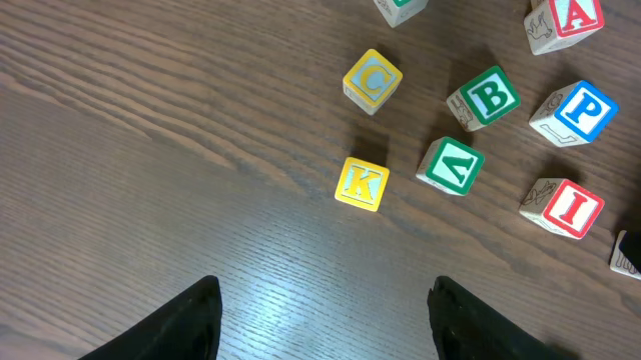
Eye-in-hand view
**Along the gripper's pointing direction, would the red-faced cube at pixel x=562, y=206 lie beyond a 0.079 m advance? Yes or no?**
Yes

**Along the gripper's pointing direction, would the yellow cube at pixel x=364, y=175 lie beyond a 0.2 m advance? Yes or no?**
No

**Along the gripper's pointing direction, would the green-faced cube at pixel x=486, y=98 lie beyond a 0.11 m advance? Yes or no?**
Yes

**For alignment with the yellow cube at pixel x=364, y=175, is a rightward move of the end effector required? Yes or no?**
Yes

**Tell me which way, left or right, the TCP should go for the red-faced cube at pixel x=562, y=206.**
Easy: right.

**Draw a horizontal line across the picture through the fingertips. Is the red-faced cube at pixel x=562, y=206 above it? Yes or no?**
Yes.

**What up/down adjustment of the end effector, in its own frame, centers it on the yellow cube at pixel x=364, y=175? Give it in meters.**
The up/down move of the end effector in its own frame that lines it up with the yellow cube at pixel x=364, y=175 is 0.020 m down.

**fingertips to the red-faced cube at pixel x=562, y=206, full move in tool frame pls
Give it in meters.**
The TCP reaches the red-faced cube at pixel x=562, y=206 after a tool-frame translation of 0.155 m right, 0.034 m down and 0.109 m forward.

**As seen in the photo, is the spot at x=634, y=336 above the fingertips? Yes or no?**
No.

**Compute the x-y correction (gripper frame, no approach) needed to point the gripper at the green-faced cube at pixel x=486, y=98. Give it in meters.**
It's 0.107 m right and 0.027 m up in the gripper's frame.

